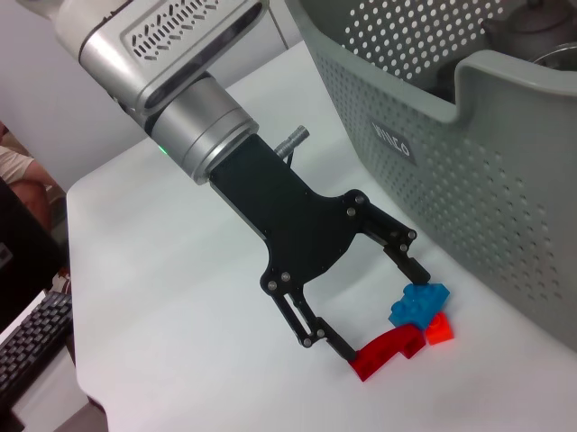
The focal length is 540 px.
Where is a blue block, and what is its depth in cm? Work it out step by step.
Position in the image: (421, 301)
Opposite edges: (405, 324), (433, 283)
Apparent size = √((433 - 405)² + (324 - 283)²) = 50 px
Real size ≈ 3.3 cm
Distance from the camera = focal length × real size / apparent size = 540 × 3.3 / 50 = 35.6 cm
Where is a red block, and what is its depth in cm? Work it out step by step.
Position in the image: (406, 339)
Opposite edges: (353, 367), (421, 333)
Apparent size = √((421 - 353)² + (367 - 333)²) = 76 px
Real size ≈ 4.8 cm
Distance from the camera = focal length × real size / apparent size = 540 × 4.8 / 76 = 34.1 cm
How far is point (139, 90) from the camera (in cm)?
27.0
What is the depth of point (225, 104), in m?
0.301
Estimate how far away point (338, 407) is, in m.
0.342
